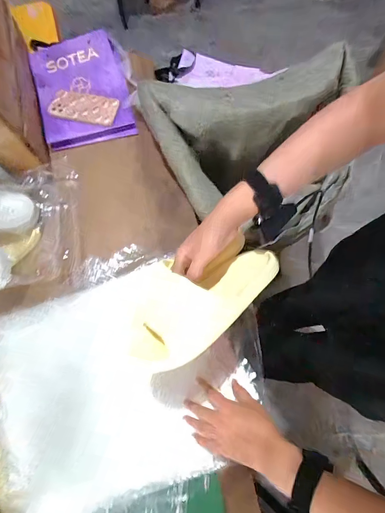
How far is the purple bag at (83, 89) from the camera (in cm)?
65.6
